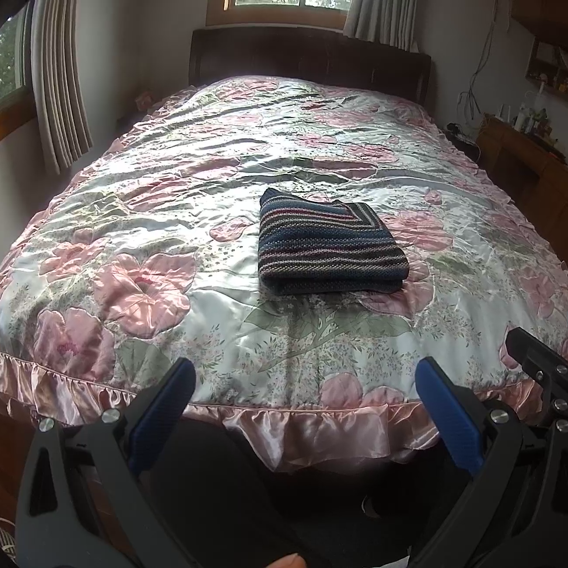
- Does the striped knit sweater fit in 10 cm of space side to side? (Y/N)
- N.
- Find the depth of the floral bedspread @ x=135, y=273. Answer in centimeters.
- 40.9 cm.
